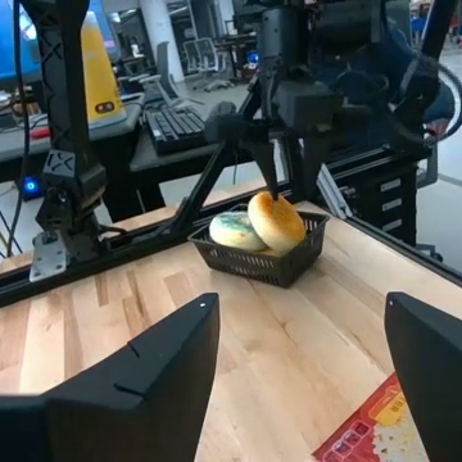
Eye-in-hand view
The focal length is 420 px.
true width of the teal-iced donut at [234, 231] (mm): 60
